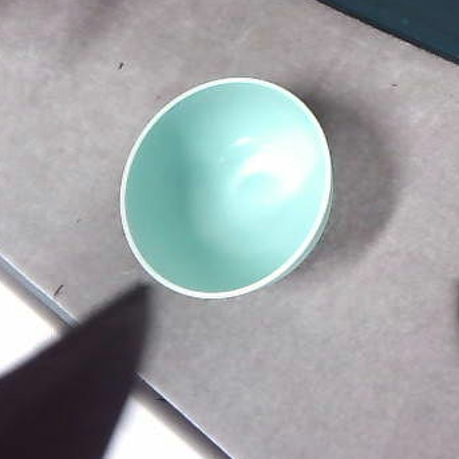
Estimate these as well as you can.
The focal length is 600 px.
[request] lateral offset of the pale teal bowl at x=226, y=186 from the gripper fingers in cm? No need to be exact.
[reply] 5 centimeters to the left
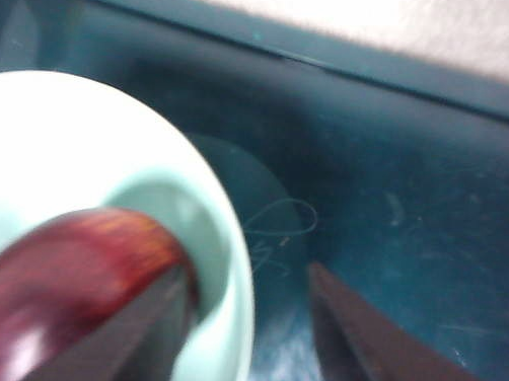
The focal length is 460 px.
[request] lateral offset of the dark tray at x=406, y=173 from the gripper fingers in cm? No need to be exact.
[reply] 5 centimeters to the right
